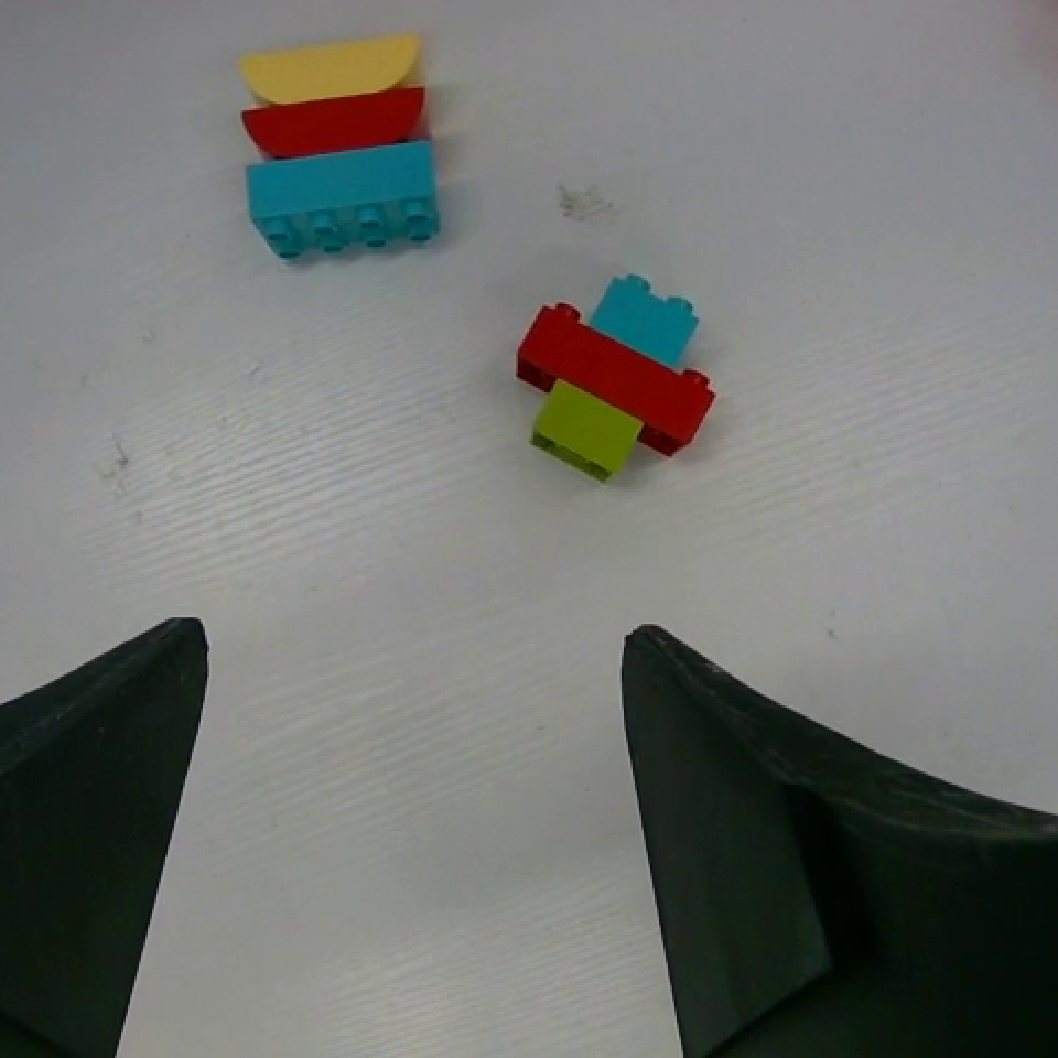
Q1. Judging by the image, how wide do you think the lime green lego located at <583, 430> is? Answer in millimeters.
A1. 30

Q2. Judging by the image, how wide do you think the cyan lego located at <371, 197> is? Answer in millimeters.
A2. 30

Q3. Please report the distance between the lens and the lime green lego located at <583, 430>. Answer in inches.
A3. 11

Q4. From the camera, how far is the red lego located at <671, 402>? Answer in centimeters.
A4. 27

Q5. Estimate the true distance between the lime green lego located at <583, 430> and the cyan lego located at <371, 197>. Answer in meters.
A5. 0.10

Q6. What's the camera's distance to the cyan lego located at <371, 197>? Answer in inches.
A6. 11

